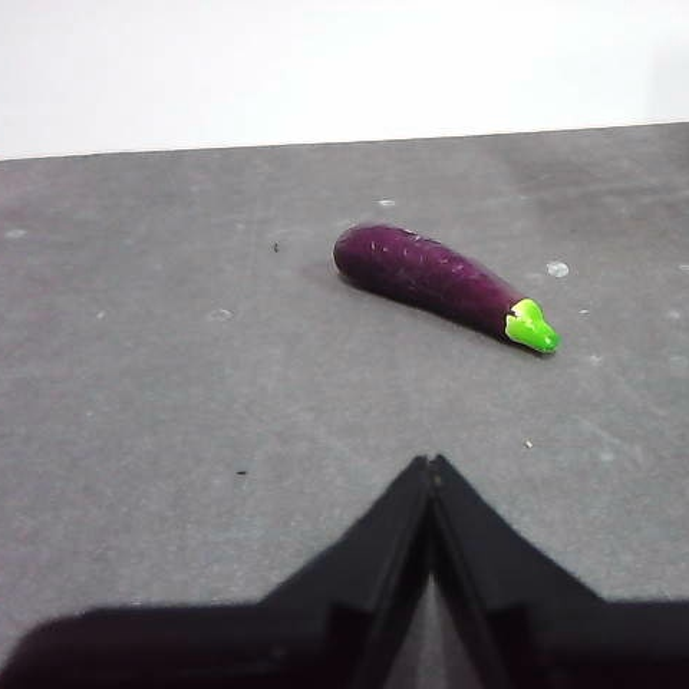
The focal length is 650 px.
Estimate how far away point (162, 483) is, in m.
0.288
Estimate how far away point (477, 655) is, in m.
0.079
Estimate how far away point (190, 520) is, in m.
0.270
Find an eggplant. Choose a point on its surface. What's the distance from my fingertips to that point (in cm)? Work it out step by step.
Where the fingertips would meet: pixel (433, 502), depth ~ 12.3 cm
Eggplant: pixel (439, 280), depth ~ 38.6 cm
Forward = object depth - fingertip depth = 38.6 - 12.3 = 26.3 cm
Right of the fingertips ~ 0.6 cm
Down from the fingertips ~ -6.8 cm
Distance = sqrt(forward**2 + right**2 + down**2) = sqrt(26.3**2 + 0.6**2 + (-6.8)**2) = 27.2 cm
